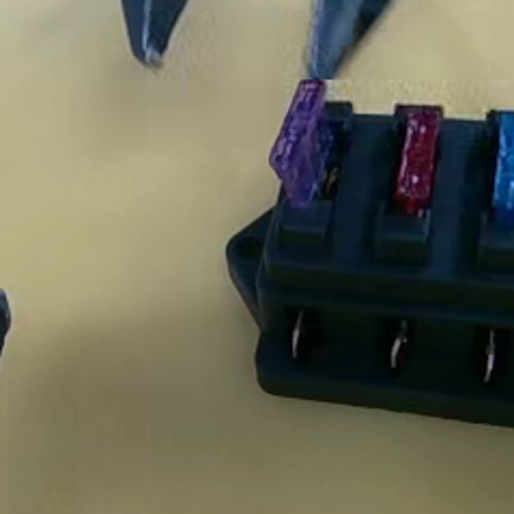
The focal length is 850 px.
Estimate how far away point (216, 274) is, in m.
0.165
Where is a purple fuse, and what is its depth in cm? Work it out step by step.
Location: (300, 147)
Edge pixels: (290, 198), (317, 80)
Apparent span = sqrt((317 - 290)^2 + (198 - 80)^2) = 121 px
True span ≈ 2.1 cm
Distance from the camera = focal length * true span / apparent span = 850 * 2.1 / 121 = 14.8 cm
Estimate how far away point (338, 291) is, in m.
0.134
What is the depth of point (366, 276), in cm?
13.0
